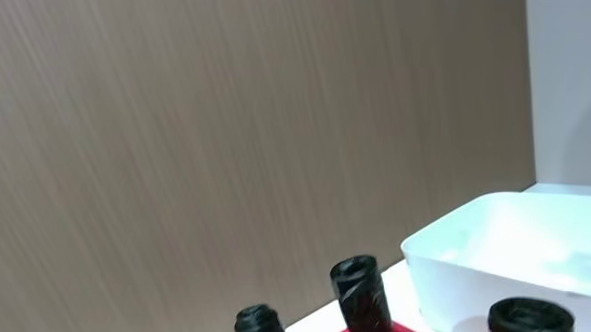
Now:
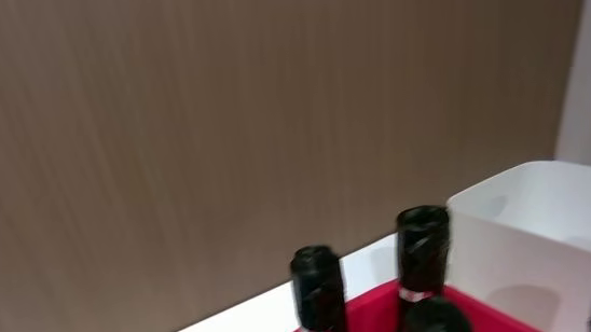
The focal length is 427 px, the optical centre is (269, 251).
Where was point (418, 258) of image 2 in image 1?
[352, 305]
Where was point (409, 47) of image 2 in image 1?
[356, 108]
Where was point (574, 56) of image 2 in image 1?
[530, 86]
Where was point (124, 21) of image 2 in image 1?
[89, 133]
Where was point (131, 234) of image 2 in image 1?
[116, 308]
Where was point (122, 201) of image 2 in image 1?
[105, 280]
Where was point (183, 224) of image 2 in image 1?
[164, 294]
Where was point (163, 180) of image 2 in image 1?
[140, 258]
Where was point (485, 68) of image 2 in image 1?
[439, 112]
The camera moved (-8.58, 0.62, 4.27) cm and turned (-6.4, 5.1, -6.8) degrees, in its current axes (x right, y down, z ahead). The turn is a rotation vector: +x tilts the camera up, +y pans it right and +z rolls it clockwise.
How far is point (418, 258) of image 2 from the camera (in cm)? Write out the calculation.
In image 1: (352, 305)
Lens distortion: small
With the camera's turn undone = (352, 305) rotated by (6.4, -5.1, 6.8) degrees = (309, 264)
Parallax in x = 309 − 418 = -109 px
Pixels from centre = 309 − 269 = 40 px
Depth = (focal length × move right − pixels from centre × move ahead) / parallax = (427 × (-8.58) − 40 × 4.27) / (-109) = (-3663.66 − 170.8) / (-109) = -3834.46 / (-109) = 35.2 cm
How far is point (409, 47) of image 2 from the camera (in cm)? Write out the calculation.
In image 1: (356, 108)
Lens distortion: small
With the camera's turn undone = (356, 108) rotated by (6.4, -5.1, 6.8) degrees = (340, 65)
Parallax in x = 340 − 409 = -69 px
Pixels from centre = 340 − 269 = 71 px
Depth = (focal length × move right − pixels from centre × move ahead) / parallax = (427 × (-8.58) − 71 × 4.27) / (-69) = (-3663.66 − 303.17) / (-69) = -3966.83 / (-69) = 57.5 cm
